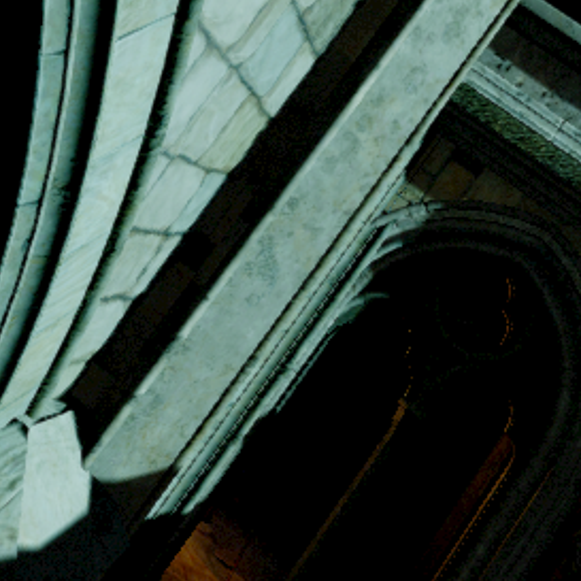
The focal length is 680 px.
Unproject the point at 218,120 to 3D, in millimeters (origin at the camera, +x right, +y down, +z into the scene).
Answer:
(-334, -828, 3273)

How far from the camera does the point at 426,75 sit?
390 cm

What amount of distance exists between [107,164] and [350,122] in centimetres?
163

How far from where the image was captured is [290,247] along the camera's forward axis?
4017 mm

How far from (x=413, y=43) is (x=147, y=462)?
2.85 metres

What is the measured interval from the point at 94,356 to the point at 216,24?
2.25 metres

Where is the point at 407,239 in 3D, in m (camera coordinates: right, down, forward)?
(0.95, -0.42, 5.36)

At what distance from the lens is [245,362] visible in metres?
4.23

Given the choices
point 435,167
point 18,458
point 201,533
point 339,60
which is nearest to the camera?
point 18,458

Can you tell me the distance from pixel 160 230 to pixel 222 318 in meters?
0.66

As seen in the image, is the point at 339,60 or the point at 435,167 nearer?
the point at 339,60

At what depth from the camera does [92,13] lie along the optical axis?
2.03 meters

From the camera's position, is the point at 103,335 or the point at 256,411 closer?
the point at 103,335

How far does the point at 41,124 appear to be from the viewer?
2320mm

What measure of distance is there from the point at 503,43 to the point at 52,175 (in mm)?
3968

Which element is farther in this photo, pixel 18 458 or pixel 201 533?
pixel 201 533

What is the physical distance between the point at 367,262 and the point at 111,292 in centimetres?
231

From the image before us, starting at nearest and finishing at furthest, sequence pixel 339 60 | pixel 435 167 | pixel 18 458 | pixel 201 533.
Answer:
pixel 18 458 < pixel 339 60 < pixel 435 167 < pixel 201 533

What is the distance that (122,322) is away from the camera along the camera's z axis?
415 cm

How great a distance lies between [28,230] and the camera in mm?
2717

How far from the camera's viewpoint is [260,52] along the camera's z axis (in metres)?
3.12

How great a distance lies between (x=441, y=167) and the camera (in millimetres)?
5241

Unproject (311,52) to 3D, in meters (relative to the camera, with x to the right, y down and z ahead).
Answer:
(0.12, -1.36, 3.75)
